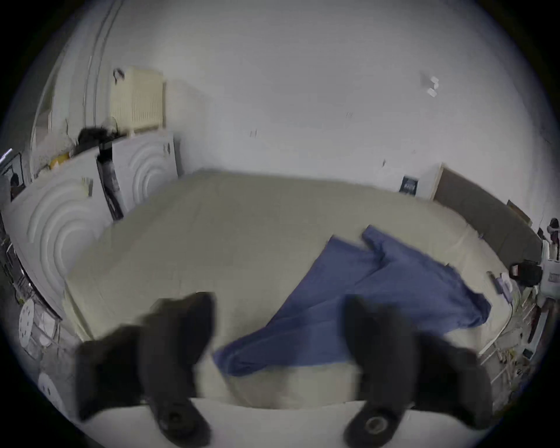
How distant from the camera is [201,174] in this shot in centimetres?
101.0

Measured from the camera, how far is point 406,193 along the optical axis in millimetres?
1127

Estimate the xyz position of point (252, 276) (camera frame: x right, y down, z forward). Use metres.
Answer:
(-0.064, 0.119, 0.365)

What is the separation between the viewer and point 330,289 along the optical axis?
338 mm

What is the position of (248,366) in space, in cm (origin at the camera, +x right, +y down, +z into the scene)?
(-5.1, 23.0, 20.1)

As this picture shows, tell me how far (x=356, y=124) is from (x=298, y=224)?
35.62 inches

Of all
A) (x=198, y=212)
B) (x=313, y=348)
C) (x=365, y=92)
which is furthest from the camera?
(x=365, y=92)

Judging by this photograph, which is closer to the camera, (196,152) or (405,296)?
(405,296)

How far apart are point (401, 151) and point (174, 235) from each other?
1.487m

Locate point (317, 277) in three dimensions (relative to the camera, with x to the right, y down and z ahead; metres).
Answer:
(0.086, 0.123, 0.367)

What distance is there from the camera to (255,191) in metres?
0.786

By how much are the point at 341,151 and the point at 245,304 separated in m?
1.117

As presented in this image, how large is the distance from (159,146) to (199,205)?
0.651m

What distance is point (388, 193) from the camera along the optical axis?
95.3cm

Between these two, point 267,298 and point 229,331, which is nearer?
point 229,331

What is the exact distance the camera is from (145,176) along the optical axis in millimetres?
747

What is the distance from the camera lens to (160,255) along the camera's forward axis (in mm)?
382

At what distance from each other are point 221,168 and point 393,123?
1347 millimetres

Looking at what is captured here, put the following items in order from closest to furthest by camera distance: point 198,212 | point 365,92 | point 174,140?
point 198,212
point 365,92
point 174,140

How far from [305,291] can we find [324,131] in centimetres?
103.7

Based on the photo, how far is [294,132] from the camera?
1.008 m

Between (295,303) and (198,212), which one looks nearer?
(295,303)

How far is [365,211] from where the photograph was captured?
27.00 inches
